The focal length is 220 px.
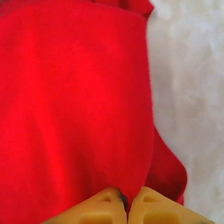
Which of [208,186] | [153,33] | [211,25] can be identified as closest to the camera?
[153,33]

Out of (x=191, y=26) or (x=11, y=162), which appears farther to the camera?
(x=191, y=26)

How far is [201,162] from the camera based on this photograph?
0.212 m

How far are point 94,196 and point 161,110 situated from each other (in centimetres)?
12.0

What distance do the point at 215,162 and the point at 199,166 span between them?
0.021m

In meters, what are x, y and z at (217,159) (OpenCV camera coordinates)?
(0.108, 0.049, 0.220)

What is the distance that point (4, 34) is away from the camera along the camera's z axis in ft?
0.411

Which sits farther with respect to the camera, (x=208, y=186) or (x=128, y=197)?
(x=208, y=186)

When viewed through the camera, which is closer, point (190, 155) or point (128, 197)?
point (128, 197)

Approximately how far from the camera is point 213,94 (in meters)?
0.208

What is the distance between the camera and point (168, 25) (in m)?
0.180

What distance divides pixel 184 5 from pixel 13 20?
0.135 m

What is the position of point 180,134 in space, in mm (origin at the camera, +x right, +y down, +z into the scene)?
(62, 21, 198)

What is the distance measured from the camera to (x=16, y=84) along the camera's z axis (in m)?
0.130

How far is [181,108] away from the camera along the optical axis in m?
0.195

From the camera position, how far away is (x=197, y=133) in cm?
20.6

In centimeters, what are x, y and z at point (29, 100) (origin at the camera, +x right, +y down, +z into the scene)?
(-4.6, -0.6, 12.9)

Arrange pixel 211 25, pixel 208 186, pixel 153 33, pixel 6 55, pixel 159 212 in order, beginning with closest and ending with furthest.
1. pixel 159 212
2. pixel 6 55
3. pixel 153 33
4. pixel 211 25
5. pixel 208 186

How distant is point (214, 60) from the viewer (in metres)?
0.203

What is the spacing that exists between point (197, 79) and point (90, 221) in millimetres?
166

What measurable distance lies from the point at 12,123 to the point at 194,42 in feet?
0.520

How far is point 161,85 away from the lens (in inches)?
7.25

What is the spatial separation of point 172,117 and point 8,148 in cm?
12.9
